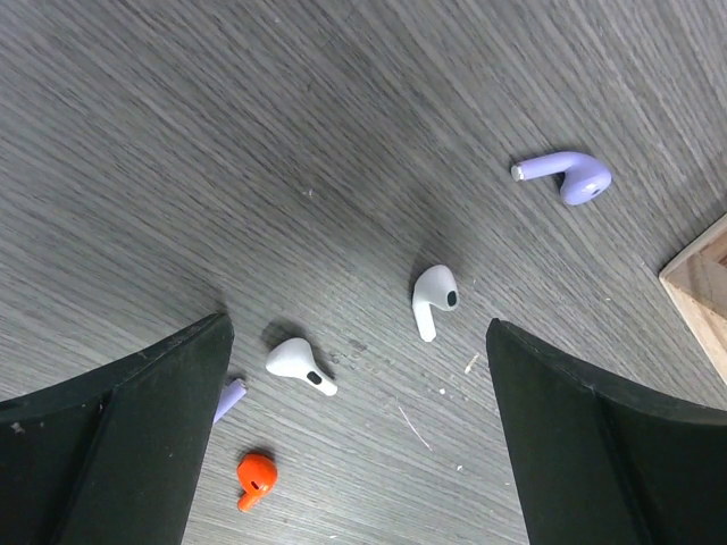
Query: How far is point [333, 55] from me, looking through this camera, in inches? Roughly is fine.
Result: About 5 inches.
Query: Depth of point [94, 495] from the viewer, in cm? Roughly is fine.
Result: About 7 centimeters.
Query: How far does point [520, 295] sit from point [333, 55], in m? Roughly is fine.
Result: About 0.11 meters.
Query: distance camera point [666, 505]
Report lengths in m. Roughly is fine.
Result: About 0.06 meters.
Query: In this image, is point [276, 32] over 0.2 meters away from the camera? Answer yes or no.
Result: No.
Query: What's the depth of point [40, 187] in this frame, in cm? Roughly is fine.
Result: About 12 centimeters.
